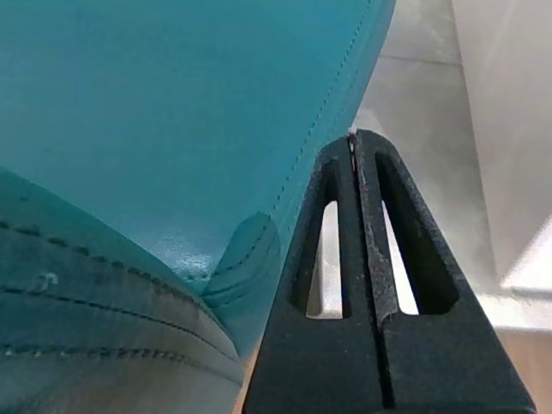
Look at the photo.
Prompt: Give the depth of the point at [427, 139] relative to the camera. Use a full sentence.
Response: Relative to the camera, the point at [427, 139] sits at a depth of 102.6 cm.

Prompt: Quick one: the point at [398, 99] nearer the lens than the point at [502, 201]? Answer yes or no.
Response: no

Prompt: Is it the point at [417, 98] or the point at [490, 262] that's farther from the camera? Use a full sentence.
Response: Comparing the point at [490, 262] and the point at [417, 98], the more distant object is the point at [417, 98].

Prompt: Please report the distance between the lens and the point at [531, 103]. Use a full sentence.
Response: The estimated depth of the point at [531, 103] from the camera is 73.7 cm.

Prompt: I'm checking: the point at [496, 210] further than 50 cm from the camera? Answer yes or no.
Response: yes

